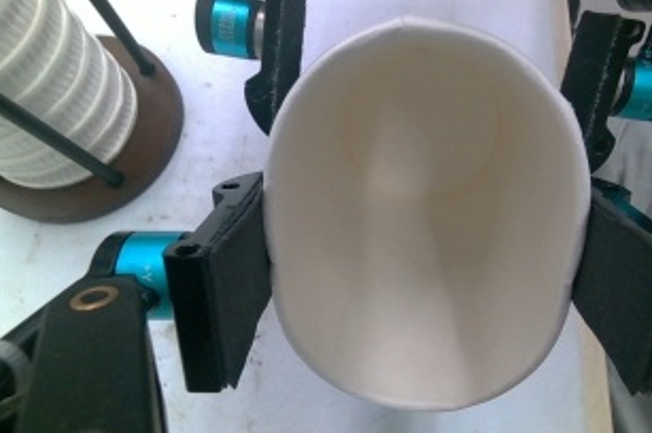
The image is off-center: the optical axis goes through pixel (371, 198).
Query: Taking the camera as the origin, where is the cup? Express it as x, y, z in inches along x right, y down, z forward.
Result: (0.6, -0.3, 4.8)
